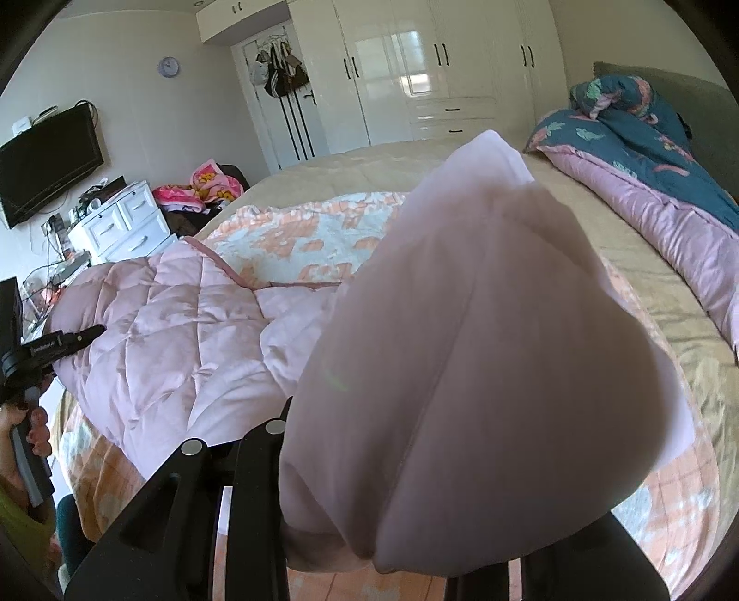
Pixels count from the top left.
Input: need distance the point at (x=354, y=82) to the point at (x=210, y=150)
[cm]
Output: 151.8 cm
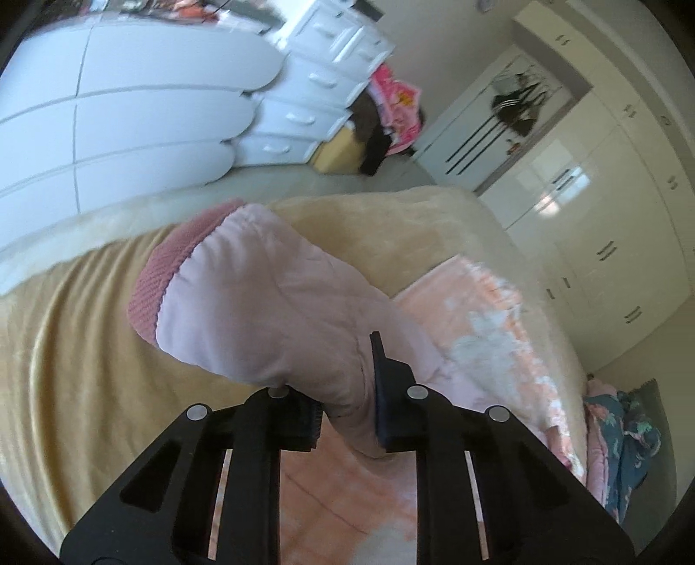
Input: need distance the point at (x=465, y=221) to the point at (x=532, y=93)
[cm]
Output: 261.8 cm
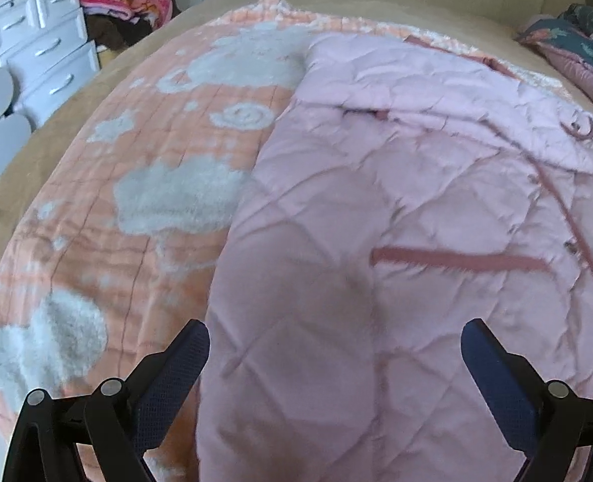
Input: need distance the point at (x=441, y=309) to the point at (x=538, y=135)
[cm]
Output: 27.4 cm
